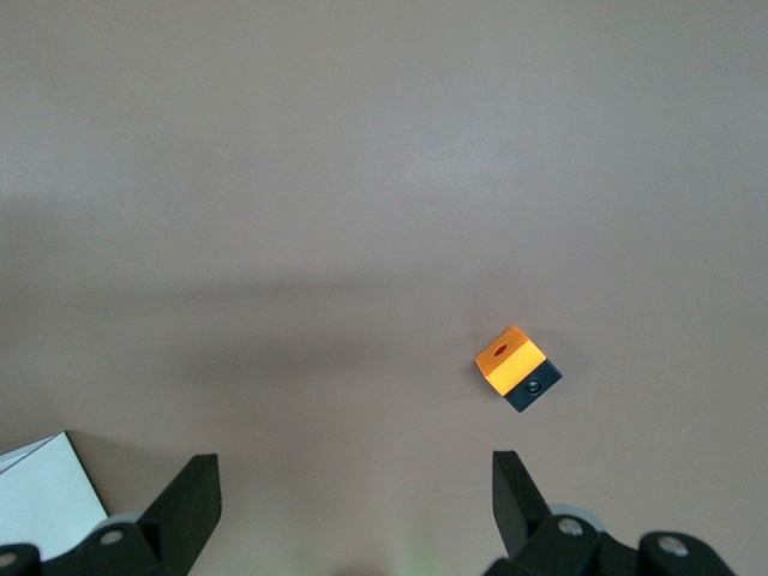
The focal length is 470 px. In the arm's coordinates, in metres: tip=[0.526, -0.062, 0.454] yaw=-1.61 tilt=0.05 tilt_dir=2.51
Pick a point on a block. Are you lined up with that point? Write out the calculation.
Block: at (513, 365)
Where the gripper would land: (385, 279)
Gap right in the image ≈ 0.153 m
Gap up in the image ≈ -0.095 m
Image right, in the arm's axes = (cos(yaw), sin(yaw)) = (cos(-1.61), sin(-1.61)) = (-0.039, -0.999)
Image up, in the arm's axes = (-sin(yaw), cos(yaw)) = (0.999, -0.039)
Move = gap right × image right + gap up × image up = 0.153 × (-0.039, -0.999) + (-0.095) × (0.999, -0.039) = (-0.101, -0.149) m
Target = tip + move = (0.526, -0.062) + (-0.101, -0.149) = (0.425, -0.211) m
Length of the move = √((-0.101)² + (-0.149)²) = 0.180 m
Lined up (within 0.02 m)? 0.180 ≥ 0.02, so no
